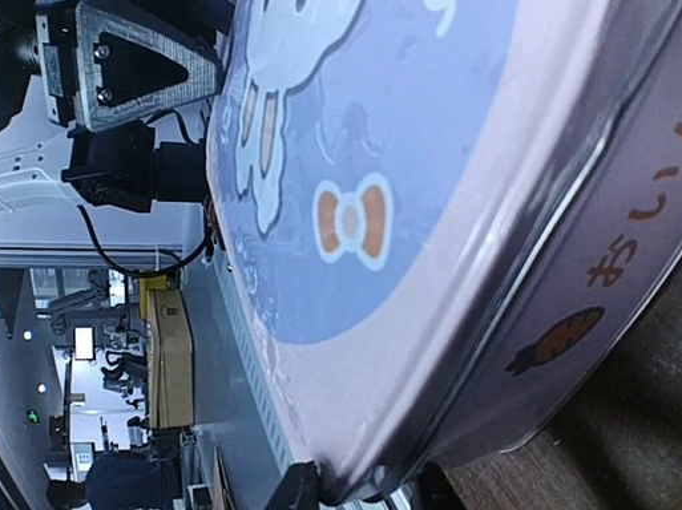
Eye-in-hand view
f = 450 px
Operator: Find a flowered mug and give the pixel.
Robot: I can't see the flowered mug here.
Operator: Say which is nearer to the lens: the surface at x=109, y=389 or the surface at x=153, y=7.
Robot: The surface at x=153, y=7.
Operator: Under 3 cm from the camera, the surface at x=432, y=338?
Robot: No.
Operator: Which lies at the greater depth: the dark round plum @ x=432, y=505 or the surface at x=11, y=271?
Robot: This image doesn't seem to have a dark round plum in it.
